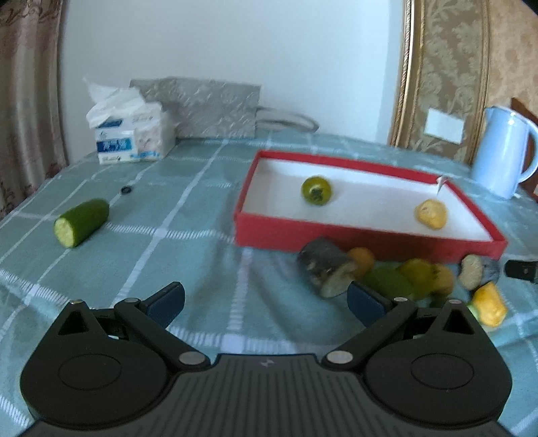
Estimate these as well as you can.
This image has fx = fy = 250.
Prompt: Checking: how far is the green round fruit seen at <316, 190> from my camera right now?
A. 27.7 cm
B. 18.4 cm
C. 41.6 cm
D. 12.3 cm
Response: A. 27.7 cm

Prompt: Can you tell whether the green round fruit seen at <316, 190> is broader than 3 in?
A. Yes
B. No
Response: B. No

